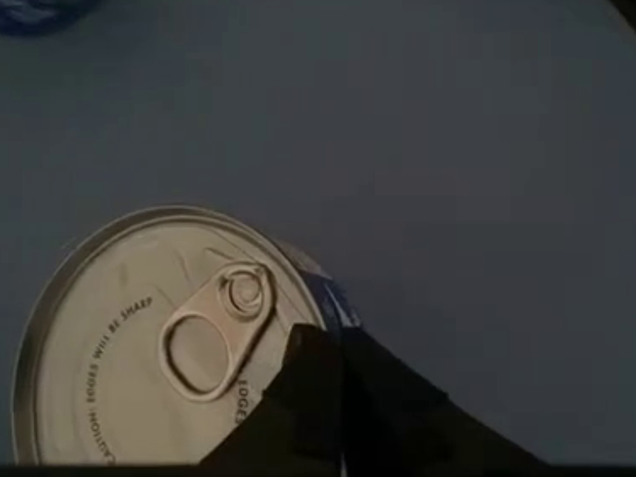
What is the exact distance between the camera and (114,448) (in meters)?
0.13

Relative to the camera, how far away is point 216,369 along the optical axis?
0.12m

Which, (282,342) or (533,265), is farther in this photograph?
(533,265)

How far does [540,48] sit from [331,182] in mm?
96

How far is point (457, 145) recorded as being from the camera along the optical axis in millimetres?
211

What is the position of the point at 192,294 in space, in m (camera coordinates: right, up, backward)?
(-0.030, -0.013, -0.128)

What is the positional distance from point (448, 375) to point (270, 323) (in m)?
0.10

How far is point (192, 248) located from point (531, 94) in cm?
14.9

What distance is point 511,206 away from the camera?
0.20 meters

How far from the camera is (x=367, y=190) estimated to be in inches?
8.25

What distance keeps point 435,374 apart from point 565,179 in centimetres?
8.6

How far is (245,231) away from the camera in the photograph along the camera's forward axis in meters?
0.13

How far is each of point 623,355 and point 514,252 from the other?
0.165 feet

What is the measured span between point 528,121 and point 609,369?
0.307ft

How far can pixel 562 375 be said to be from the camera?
0.19 meters

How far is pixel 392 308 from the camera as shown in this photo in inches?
7.85

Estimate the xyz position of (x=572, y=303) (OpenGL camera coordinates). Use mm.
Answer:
(89, -23, -195)

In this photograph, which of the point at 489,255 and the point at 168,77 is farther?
the point at 168,77

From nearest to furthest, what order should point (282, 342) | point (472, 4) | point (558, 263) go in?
point (282, 342), point (558, 263), point (472, 4)

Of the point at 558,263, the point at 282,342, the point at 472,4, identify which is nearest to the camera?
the point at 282,342

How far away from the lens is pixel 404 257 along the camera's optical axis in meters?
0.20

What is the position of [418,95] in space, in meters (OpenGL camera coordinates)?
(0.038, 0.055, -0.216)

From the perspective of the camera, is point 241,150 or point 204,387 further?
point 241,150
